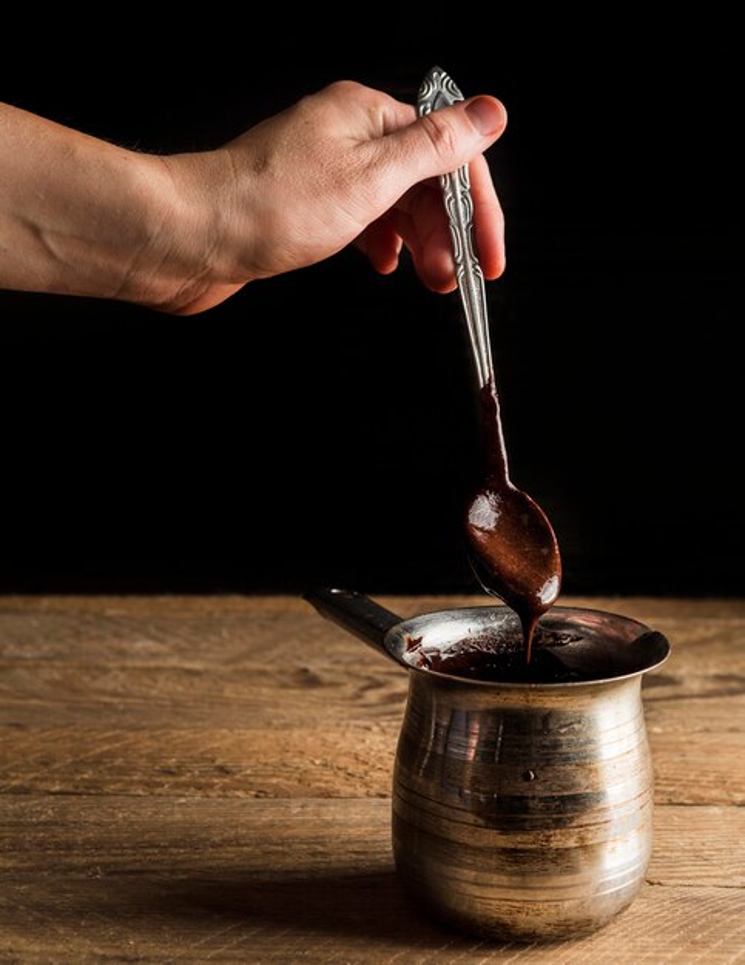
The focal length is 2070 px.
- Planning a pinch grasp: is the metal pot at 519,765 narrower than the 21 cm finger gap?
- Yes.
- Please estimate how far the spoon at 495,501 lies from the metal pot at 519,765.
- 12.0 cm.
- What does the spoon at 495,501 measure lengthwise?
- 21.0 cm.
